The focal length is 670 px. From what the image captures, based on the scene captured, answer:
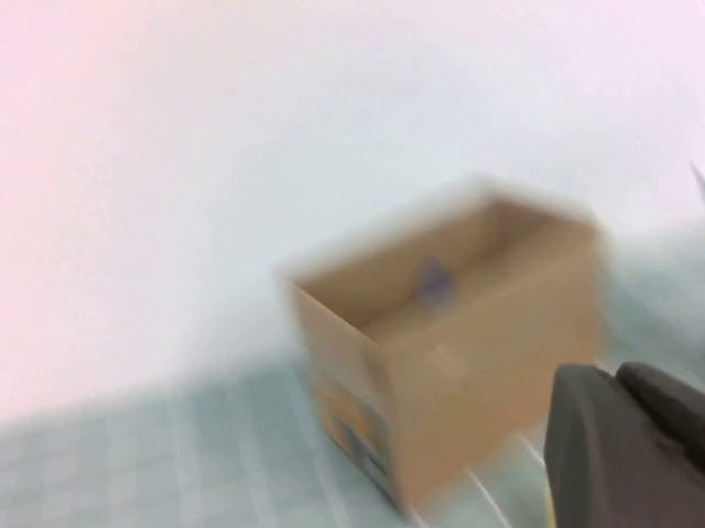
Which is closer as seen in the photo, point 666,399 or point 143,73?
point 666,399

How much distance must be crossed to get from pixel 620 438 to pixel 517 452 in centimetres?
40.9

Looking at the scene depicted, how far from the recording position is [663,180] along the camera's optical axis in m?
0.64

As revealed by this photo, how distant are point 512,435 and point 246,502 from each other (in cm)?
19.4

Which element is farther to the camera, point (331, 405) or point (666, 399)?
point (331, 405)

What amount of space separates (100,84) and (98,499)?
0.31m

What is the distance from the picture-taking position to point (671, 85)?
0.60 metres

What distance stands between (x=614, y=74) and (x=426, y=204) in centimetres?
19.4

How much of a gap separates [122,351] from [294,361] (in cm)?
15.3

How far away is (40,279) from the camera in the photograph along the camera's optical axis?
55.0cm

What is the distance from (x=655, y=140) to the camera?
61.7 centimetres

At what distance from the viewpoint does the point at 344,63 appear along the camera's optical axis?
52.9 cm

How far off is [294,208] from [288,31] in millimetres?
140

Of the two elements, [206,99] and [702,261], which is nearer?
[206,99]

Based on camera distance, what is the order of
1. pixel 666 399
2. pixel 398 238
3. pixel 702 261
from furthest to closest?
pixel 702 261, pixel 398 238, pixel 666 399

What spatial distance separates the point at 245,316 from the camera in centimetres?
59.7

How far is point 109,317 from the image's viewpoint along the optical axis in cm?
57.6

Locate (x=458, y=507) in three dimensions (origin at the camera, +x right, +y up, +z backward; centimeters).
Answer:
(7.3, -15.3, -44.7)

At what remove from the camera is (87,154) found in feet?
1.69

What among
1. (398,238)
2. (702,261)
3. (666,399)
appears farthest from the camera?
(702,261)

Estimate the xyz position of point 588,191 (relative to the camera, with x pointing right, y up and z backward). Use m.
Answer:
(0.223, 0.081, -0.625)

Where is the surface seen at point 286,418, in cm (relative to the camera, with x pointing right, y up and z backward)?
(-5.1, -11.6, -55.6)

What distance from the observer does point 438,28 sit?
53.4cm
